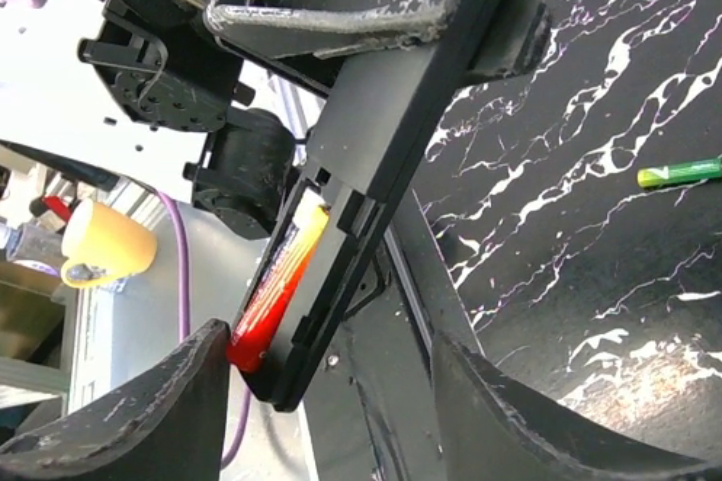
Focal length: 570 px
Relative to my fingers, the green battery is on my right.
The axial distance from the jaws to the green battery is 16.2 cm.
